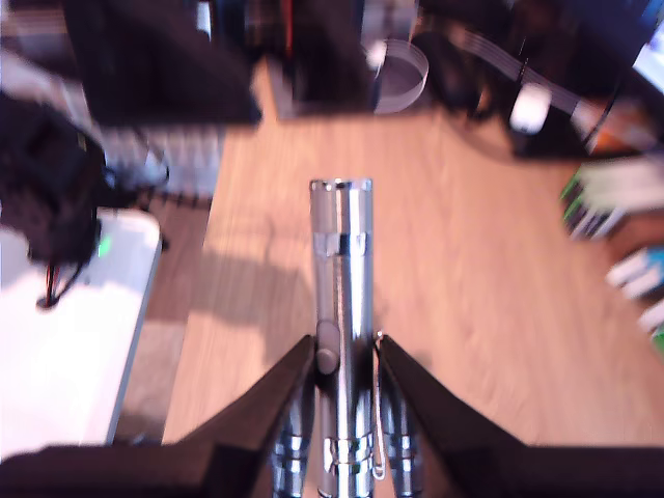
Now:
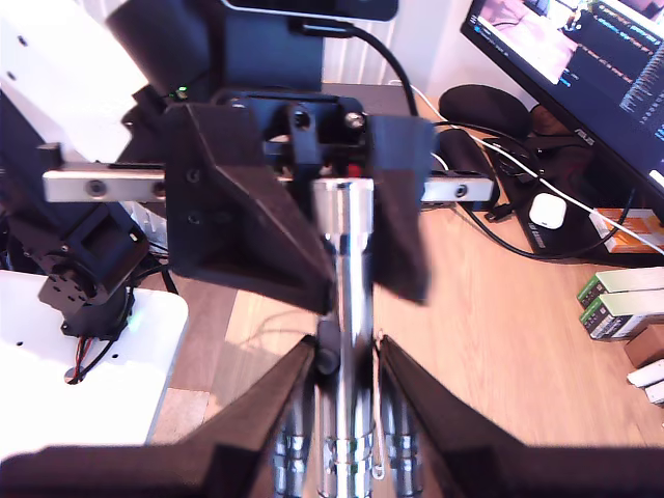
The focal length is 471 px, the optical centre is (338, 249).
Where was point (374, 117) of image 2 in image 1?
moved
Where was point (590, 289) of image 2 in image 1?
[571, 189]
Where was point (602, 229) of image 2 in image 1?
[581, 132]
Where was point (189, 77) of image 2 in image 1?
out of view
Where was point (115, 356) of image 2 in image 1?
[87, 281]
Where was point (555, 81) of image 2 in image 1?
out of view
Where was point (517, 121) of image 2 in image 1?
[498, 20]
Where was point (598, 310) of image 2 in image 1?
[578, 209]
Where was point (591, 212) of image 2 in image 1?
[572, 114]
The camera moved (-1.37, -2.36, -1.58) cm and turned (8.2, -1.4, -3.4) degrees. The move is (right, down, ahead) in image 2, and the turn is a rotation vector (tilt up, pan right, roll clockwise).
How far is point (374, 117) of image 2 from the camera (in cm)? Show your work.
Match in image 1: it moved, so can't triangulate
Depth by eye: about 16.9 cm
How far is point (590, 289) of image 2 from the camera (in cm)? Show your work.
Match in image 1: (571, 189)
Lens distortion: small
Without the rotation = (571, 189) rotated by (-8.2, 1.4, 3.4) degrees = (585, 271)
Shift in y = 271 - 289 = -18 px
Pixels from centre = 271 - 249 = 22 px
Depth = (focal length * move down - pixels from centre * move ahead) / shift = (471 * (-2.36) - 22 * (-1.58)) / (-18) = (-1111.56 - (-34.76)) / (-18) = -1076.8 / (-18) = 59.8 cm
